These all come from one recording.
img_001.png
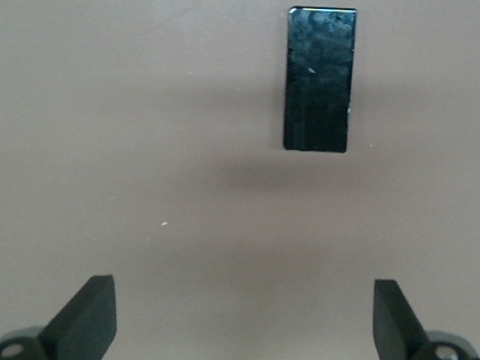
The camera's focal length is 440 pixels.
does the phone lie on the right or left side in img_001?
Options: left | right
right
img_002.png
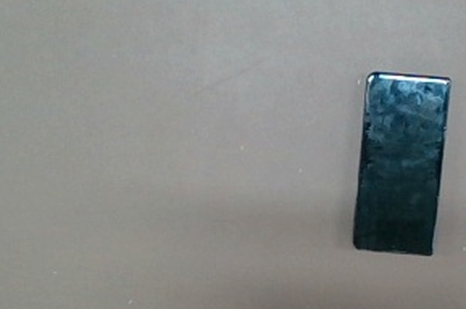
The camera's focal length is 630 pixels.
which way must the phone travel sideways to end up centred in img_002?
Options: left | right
left
